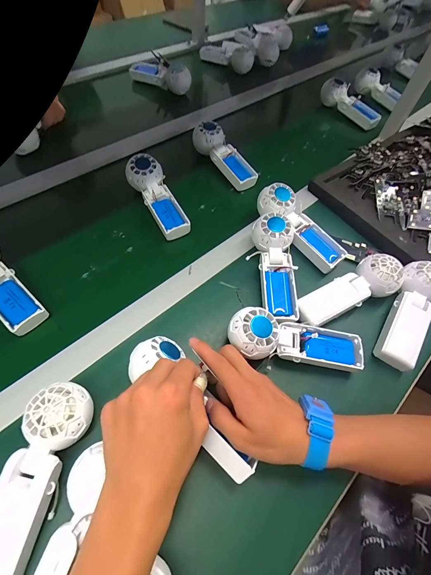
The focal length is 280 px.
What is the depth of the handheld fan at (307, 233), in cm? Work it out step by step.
Endpoints: (263, 189), (338, 264)
Actual span ≈ 17.7 cm
Apparent span = √((338 − 263)² + (264 − 189)²) = 106 px
Depth = focal length × actual span / apparent span = 280 × 17.7 / 106 = 46.8 cm
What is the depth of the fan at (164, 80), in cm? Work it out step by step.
Endpoints: (131, 66), (190, 85)
Actual span ≈ 16.6 cm
Apparent span = √((190 − 131)² + (85 − 66)²) = 62 px
Depth = focal length × actual span / apparent span = 280 × 16.6 / 62 = 75.0 cm
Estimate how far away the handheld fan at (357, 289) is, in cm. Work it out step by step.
Endpoints: (298, 311), (402, 265)
Actual span ≈ 16.3 cm
Apparent span = √((402 − 298)² + (311 − 265)²) = 114 px
Depth = focal length × actual span / apparent span = 280 × 16.3 / 114 = 40.0 cm
